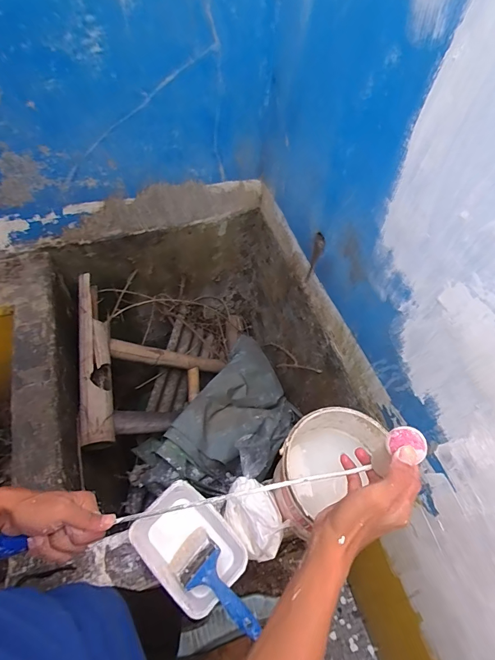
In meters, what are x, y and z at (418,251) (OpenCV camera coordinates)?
(0.245, -0.113, 0.525)

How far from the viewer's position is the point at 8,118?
0.726 m

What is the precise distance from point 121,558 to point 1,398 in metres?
1.226

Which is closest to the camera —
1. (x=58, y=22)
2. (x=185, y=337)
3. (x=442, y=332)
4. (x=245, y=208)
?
(x=442, y=332)

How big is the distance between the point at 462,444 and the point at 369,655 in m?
0.978

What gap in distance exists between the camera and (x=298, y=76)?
791 millimetres

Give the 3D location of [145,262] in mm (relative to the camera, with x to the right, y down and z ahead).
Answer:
(-319, -212, 1151)

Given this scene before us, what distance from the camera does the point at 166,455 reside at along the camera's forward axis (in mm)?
929

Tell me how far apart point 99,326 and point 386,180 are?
0.773 m

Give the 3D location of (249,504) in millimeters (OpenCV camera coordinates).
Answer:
(3, 302, 635)

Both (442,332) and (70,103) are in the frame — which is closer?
(442,332)

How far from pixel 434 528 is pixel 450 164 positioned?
60.8 cm

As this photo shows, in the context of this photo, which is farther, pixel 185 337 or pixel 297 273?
pixel 185 337

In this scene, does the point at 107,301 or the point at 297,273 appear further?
the point at 107,301

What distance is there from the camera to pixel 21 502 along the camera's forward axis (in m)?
0.400

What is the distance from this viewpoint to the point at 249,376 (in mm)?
1138

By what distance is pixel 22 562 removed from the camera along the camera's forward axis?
2.029 ft

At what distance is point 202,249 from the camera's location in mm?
1195

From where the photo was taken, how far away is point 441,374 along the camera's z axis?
1.780ft

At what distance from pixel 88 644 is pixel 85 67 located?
906mm

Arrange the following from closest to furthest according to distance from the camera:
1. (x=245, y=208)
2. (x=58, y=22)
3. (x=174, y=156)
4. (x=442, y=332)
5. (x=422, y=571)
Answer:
(x=442, y=332)
(x=58, y=22)
(x=422, y=571)
(x=174, y=156)
(x=245, y=208)

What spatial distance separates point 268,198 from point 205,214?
192 mm

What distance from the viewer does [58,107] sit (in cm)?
74.0
